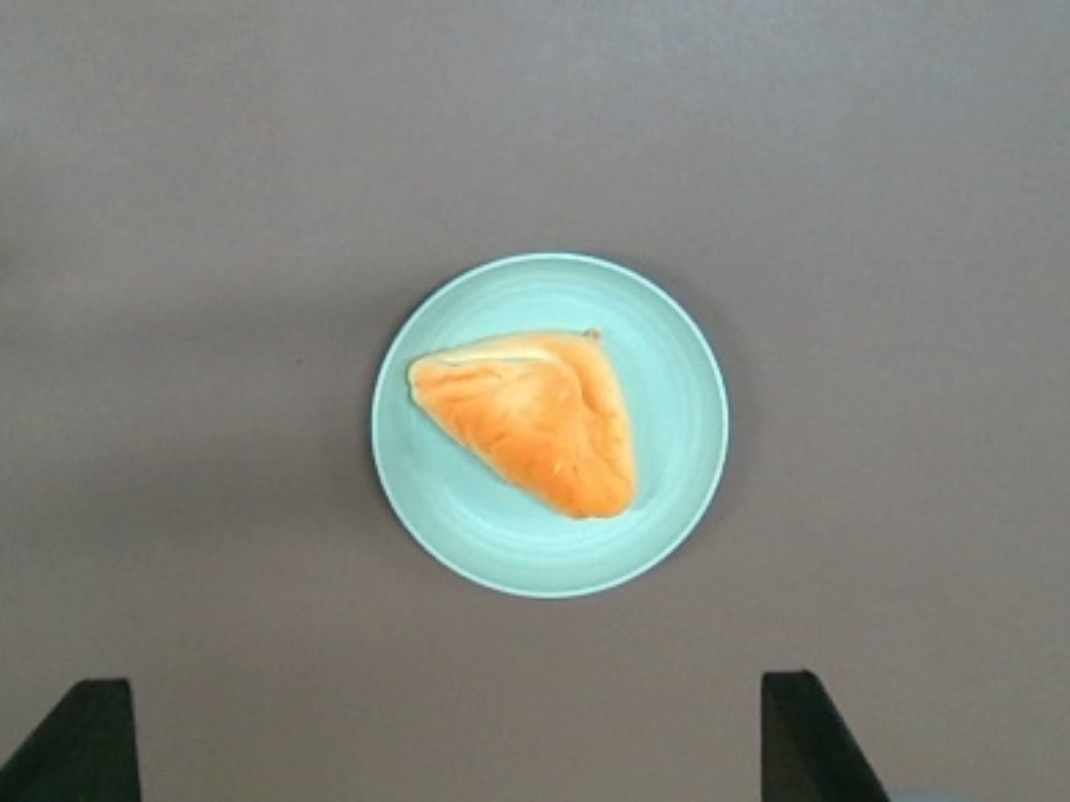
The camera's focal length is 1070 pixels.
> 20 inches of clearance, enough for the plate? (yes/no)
Yes.
